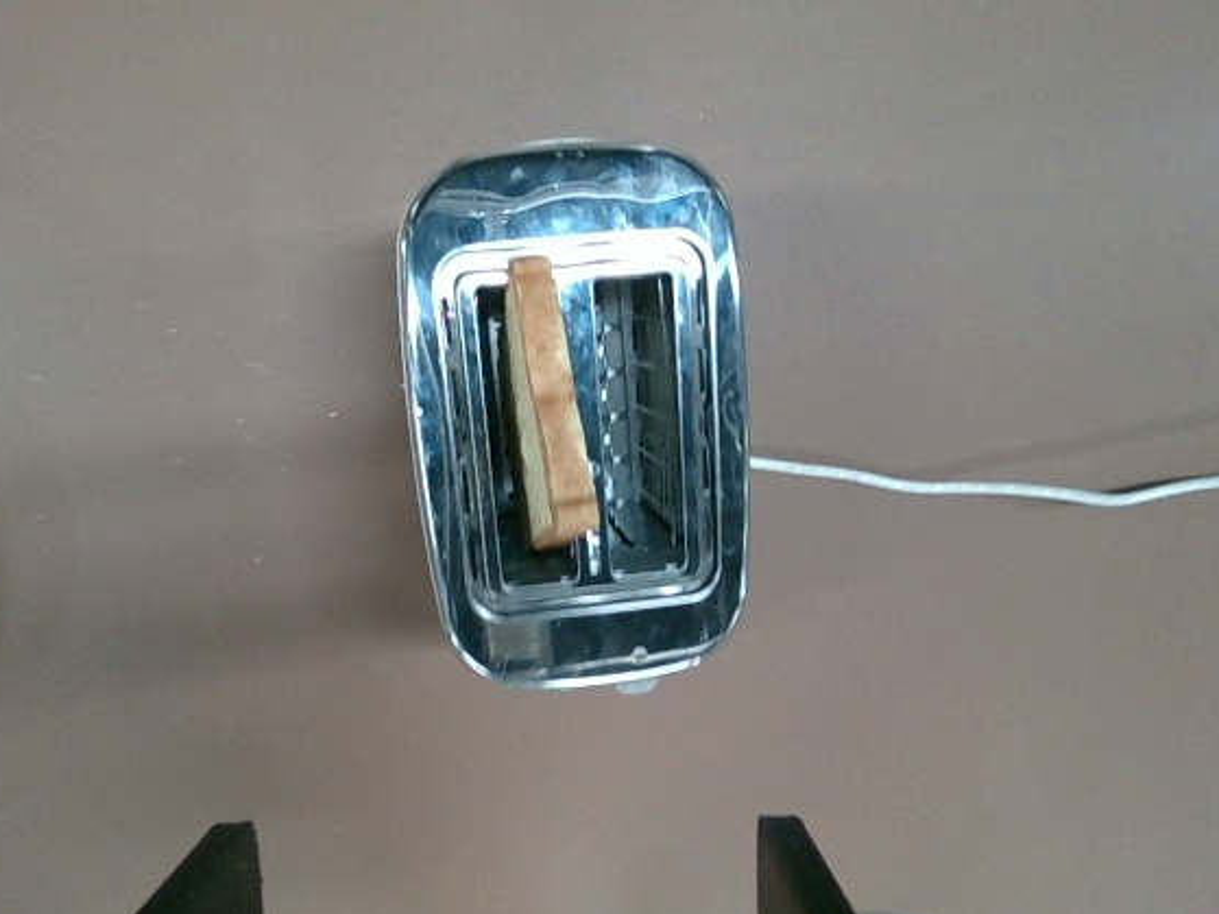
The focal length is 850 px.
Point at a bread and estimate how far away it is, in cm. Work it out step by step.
Location: (557, 485)
Endpoints: (519, 258), (567, 544)
Size in the image = √((567 - 519)² + (544 - 258)²) = 290 px
Actual size ≈ 11.9 cm
Depth = focal length · actual size / size in the image = 850 · 11.9 / 290 = 34.9 cm
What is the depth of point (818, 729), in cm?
63.3
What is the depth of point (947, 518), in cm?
60.3
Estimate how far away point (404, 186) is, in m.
0.512
